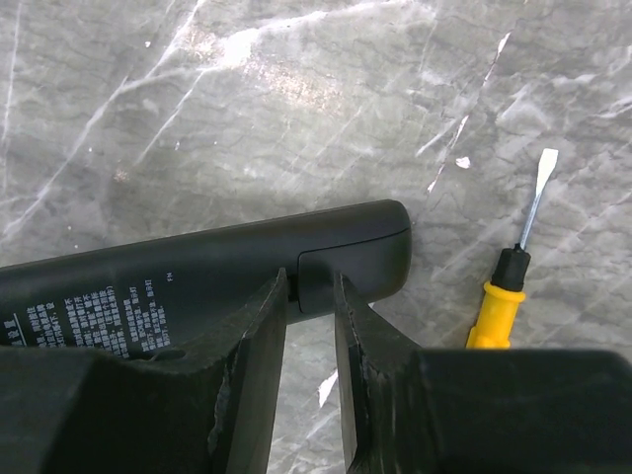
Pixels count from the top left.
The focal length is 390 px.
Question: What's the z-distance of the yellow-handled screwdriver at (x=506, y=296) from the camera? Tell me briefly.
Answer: Looks like 182 mm.

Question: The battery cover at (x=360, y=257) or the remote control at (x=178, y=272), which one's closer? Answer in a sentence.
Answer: The remote control is closest.

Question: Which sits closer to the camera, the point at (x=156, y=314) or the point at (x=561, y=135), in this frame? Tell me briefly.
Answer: Looks like the point at (x=156, y=314).

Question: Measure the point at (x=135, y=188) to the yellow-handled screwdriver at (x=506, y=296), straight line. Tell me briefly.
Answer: About 193 mm.

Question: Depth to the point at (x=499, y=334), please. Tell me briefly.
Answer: Roughly 187 mm from the viewpoint.

